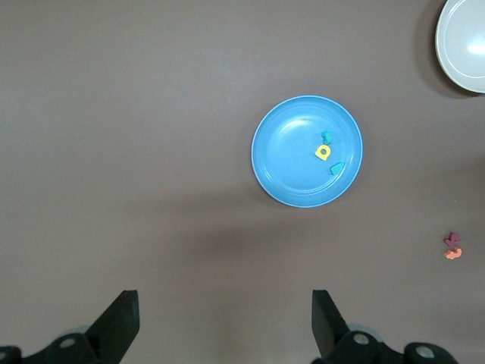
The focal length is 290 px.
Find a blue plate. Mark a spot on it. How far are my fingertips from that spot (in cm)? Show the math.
Where the fingertips would meet: at (226, 296), depth: about 16.4 cm
Blue plate: at (295, 177), depth: about 54.1 cm
Ahead = object depth - fingertip depth = 54.1 - 16.4 = 37.7 cm
Right of the fingertips: about 10.4 cm
Down from the fingertips: about -7.6 cm
Total distance = sqrt(ahead^2 + right^2 + down^2) = sqrt(37.7^2 + 10.4^2 + (-7.6)^2) = 39.8 cm
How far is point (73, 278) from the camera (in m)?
0.57
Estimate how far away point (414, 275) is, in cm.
59.1
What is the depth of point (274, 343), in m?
0.61
